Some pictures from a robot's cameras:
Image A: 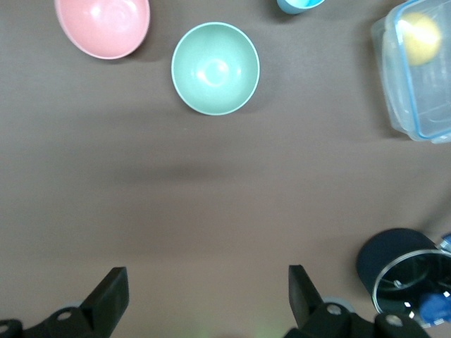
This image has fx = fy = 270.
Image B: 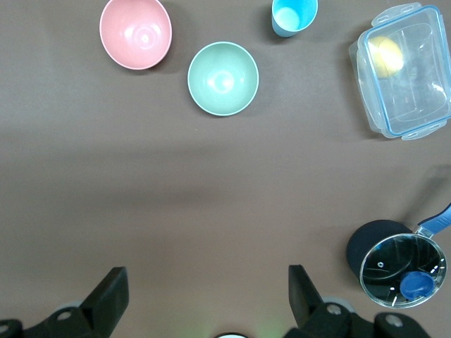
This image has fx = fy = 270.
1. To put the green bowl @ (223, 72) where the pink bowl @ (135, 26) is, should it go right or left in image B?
Left.
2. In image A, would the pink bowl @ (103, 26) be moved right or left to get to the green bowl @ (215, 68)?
Right.
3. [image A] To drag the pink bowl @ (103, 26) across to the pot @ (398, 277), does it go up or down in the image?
Down.
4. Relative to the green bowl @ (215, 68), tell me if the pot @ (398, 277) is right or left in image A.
Right.
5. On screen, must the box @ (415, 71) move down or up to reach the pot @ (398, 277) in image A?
Down.
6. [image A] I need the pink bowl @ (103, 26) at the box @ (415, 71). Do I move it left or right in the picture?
Right.
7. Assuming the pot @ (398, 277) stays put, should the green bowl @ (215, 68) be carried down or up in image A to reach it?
Down.
